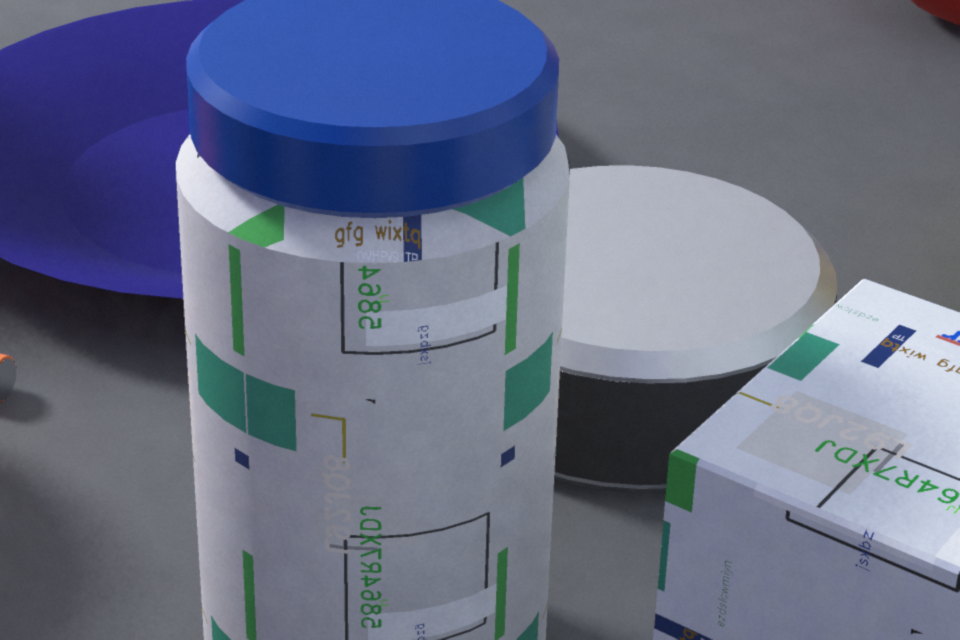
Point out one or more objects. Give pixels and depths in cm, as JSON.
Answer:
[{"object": "jar", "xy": [373, 318], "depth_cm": 31.9}]

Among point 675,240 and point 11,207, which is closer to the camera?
point 675,240

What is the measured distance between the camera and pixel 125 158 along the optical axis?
1.808ft

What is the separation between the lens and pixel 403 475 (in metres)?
0.336

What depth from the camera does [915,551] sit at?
302 mm

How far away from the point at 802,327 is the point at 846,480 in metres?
0.124

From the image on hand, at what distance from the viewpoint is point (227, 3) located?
59.6cm

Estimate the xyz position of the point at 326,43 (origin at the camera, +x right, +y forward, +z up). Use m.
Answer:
(-0.024, 0.330, 0.043)

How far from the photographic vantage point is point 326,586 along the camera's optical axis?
1.141 feet

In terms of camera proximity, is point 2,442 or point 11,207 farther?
point 11,207

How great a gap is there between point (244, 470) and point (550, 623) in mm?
89

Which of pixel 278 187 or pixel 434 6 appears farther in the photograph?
pixel 434 6

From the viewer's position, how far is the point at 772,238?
1.518ft

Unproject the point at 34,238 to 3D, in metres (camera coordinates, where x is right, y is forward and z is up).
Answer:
(-0.104, 0.500, 0.019)

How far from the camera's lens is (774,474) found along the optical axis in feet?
1.038

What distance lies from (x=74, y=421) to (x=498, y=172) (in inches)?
6.84

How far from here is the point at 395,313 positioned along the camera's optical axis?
1.048 ft

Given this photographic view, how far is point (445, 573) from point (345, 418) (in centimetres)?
3.6
